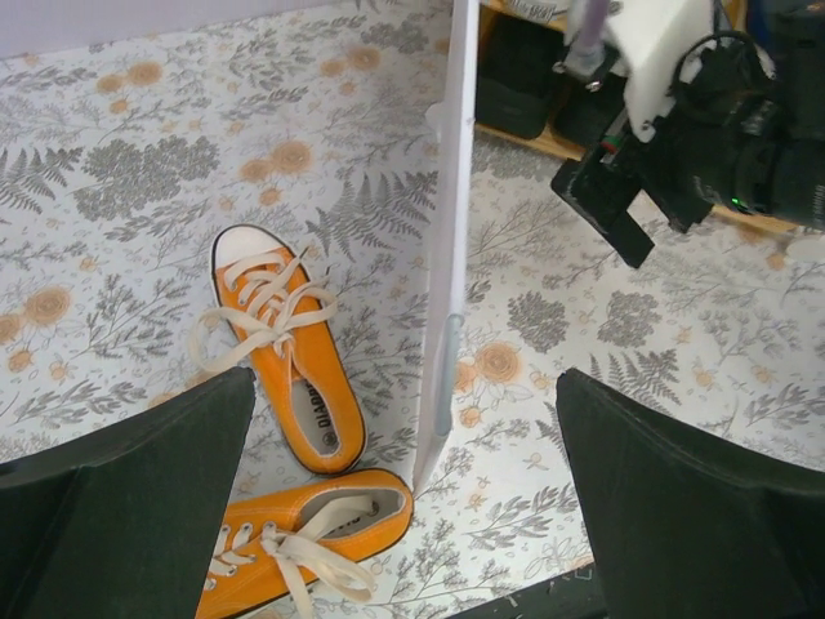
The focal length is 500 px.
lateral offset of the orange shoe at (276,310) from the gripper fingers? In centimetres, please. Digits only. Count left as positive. 11.0
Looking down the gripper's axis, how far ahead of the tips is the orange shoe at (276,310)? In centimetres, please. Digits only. 18.8
